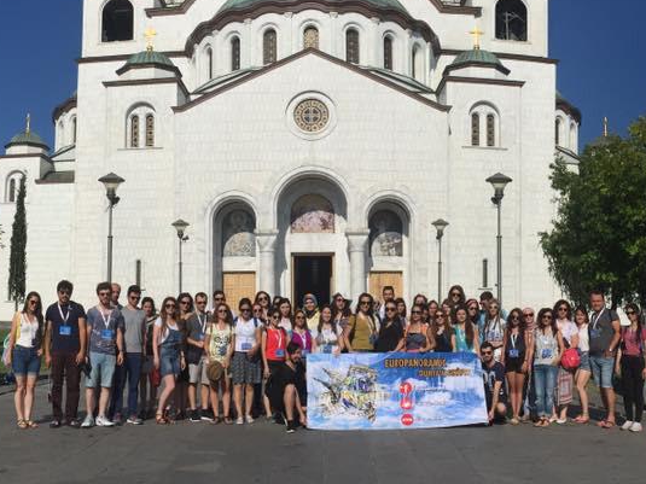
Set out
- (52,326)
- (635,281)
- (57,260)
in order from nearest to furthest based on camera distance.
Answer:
(52,326), (635,281), (57,260)

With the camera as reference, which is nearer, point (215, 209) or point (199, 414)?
point (199, 414)

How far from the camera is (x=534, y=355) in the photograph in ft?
39.0

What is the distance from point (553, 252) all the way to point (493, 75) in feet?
22.3

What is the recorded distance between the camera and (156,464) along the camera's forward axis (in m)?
8.49

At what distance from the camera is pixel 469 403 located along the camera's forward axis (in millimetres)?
11535

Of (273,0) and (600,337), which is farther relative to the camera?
(273,0)

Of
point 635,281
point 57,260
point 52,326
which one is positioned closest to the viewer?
point 52,326

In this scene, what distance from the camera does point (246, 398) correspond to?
11549mm

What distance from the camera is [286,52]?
31244mm

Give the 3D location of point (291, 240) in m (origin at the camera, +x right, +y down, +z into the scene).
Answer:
(-1.09, -0.06, 29.61)

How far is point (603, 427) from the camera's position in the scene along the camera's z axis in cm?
1134

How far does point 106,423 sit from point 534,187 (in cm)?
2244

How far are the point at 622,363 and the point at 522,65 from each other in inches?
956

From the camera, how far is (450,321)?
12.4 meters

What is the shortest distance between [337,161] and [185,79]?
9.71m

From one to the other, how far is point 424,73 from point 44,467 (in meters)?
27.8

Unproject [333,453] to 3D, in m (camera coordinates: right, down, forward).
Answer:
(0.11, 2.25, 9.31)

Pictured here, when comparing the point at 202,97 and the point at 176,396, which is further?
the point at 202,97

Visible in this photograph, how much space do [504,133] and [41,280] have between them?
19.6 m

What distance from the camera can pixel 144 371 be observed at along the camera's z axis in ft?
39.3

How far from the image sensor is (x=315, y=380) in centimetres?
1129

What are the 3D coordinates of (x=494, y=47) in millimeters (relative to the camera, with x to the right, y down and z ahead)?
(7103, -8060, 34901)
